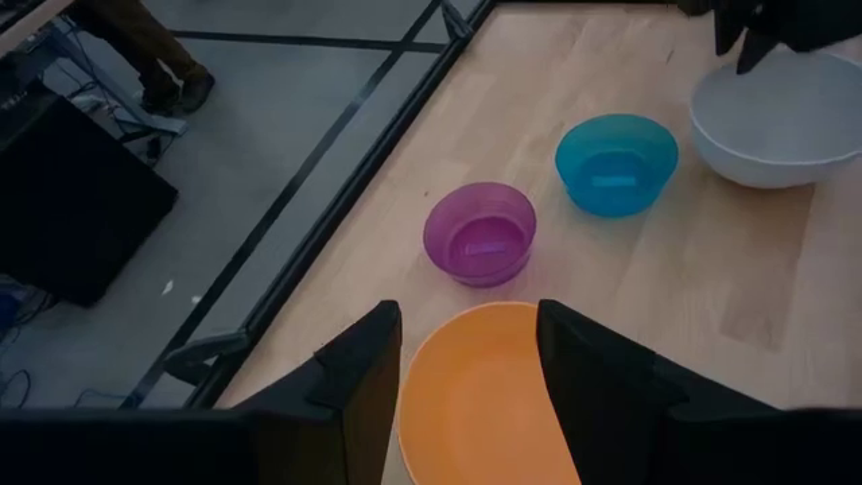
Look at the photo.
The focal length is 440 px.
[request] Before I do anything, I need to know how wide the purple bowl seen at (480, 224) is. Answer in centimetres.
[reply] 11.3 cm.
